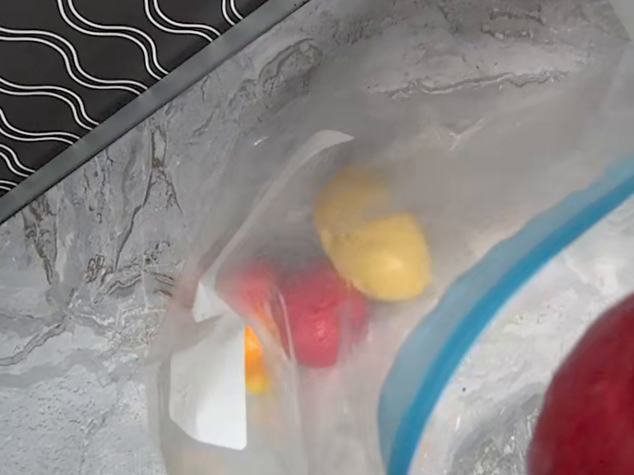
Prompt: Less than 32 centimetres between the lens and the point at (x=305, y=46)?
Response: No

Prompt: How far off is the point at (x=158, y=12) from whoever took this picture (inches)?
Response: Around 18.2 inches

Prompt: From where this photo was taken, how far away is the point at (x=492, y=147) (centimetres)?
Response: Around 35.0 centimetres

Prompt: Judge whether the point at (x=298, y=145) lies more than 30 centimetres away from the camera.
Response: Yes

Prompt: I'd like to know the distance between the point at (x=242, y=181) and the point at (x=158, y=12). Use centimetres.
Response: Around 14.2 centimetres

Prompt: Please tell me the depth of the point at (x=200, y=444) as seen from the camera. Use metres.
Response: Around 0.424 metres

